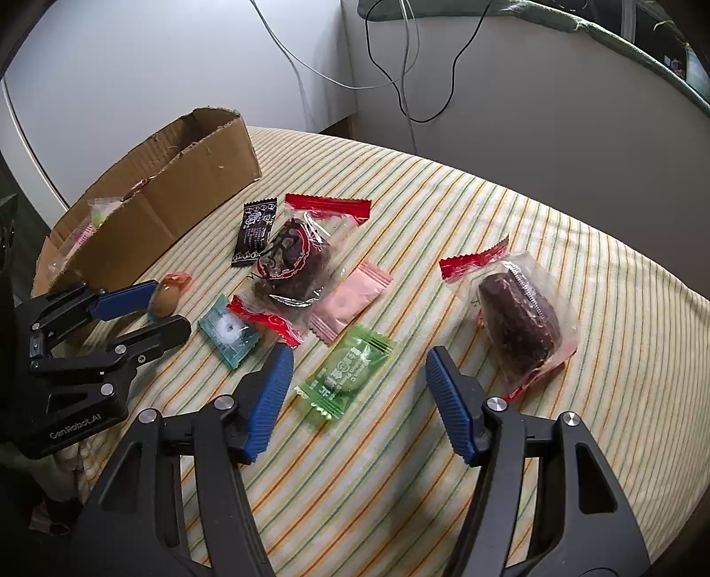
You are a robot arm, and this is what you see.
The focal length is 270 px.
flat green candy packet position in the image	<349, 371>
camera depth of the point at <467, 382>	0.08 m
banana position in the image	not in this picture
